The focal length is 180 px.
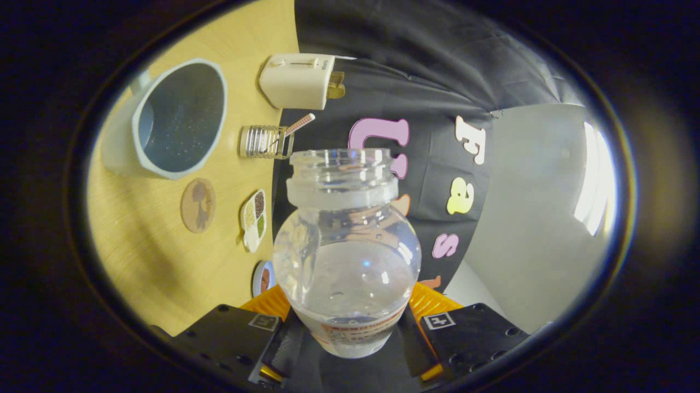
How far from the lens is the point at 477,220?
1107 mm

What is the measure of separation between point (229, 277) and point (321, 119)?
720mm

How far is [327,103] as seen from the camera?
665mm

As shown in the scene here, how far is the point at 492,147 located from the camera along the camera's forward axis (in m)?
0.988

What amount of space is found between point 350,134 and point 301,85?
46.0 cm

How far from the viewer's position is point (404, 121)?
2.524 feet

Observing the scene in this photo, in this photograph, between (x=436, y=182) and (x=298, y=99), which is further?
(x=436, y=182)

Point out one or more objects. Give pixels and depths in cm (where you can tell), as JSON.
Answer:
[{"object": "straw", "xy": [298, 125], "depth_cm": 27.4}, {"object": "table", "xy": [164, 273]}]

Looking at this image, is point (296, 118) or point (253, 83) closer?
point (253, 83)

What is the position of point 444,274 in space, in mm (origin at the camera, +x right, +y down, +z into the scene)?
(710, 641, 1175)

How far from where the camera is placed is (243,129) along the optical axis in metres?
0.274

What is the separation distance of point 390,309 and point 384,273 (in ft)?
0.070

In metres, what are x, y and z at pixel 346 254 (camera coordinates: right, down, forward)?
(-0.003, 0.022, 0.065)

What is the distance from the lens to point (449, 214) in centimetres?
99.4

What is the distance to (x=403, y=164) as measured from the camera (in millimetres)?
821

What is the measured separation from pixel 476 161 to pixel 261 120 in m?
1.211

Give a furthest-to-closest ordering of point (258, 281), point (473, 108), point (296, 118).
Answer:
point (473, 108) > point (296, 118) > point (258, 281)

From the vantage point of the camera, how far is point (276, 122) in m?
0.491
